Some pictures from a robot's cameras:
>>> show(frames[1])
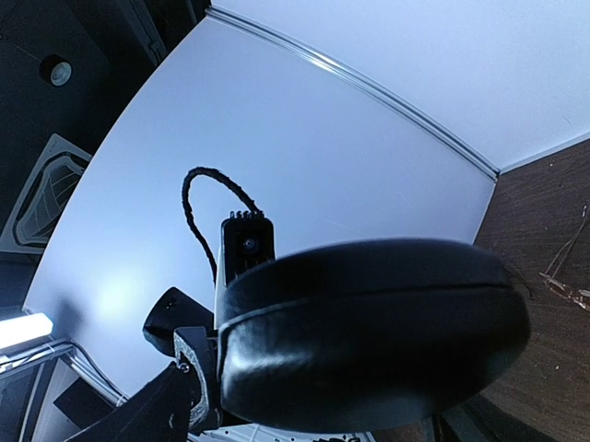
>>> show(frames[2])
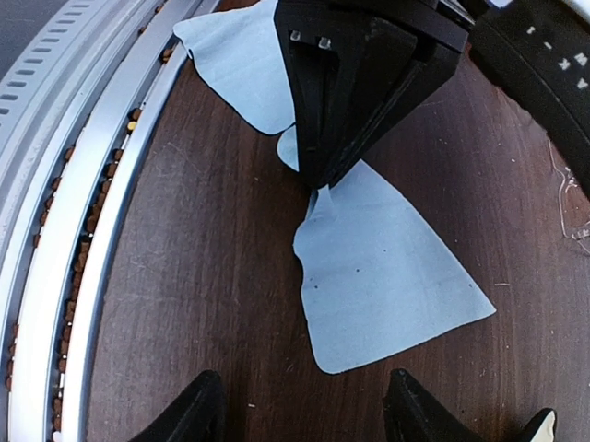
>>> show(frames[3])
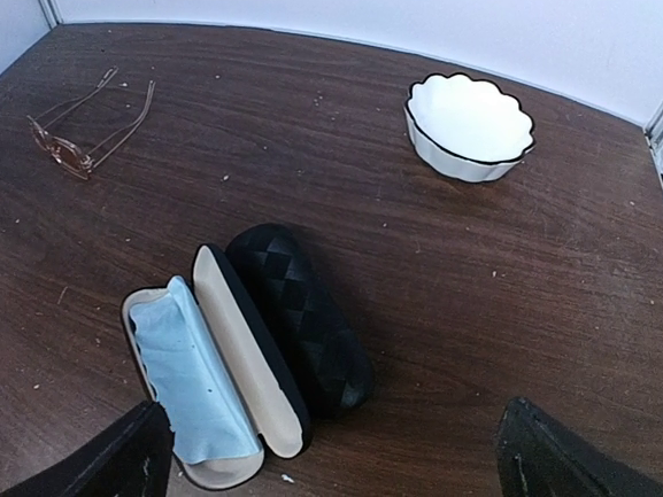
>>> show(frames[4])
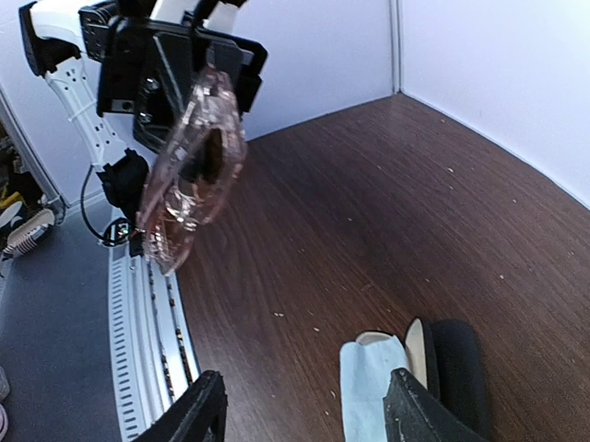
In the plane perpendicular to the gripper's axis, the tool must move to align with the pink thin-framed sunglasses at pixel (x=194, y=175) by 4.2 centimeters left and 5.7 centimeters up.
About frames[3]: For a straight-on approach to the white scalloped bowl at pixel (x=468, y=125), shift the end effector 15.2 centimeters right and 1.9 centimeters up.
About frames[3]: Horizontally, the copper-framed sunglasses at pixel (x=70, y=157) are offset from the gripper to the left.
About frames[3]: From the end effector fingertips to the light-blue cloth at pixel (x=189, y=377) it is 19.9 centimeters.
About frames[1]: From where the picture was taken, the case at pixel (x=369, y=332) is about 4.6 centimeters away.
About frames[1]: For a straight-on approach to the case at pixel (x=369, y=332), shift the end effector 0.9 centimeters right and 5.2 centimeters up.
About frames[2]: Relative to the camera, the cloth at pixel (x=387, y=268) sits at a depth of 16.4 centimeters.
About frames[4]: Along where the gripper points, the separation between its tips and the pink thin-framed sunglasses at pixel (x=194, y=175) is 4.7 centimeters.
